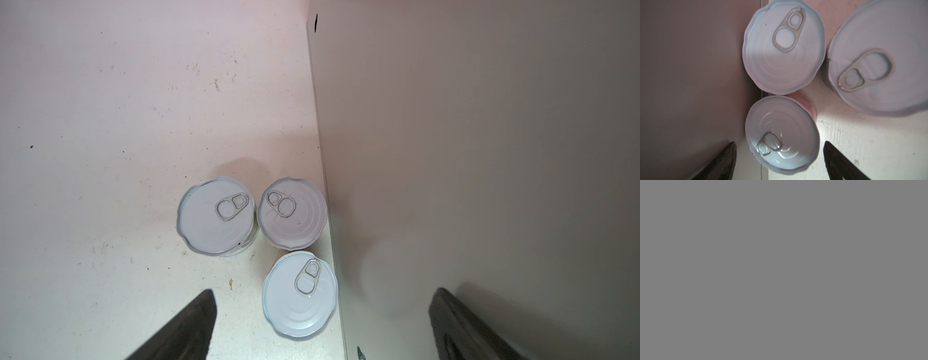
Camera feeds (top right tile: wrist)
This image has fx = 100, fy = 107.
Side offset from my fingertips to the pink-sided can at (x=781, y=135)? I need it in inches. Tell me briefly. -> Roughly 0.2 inches right.
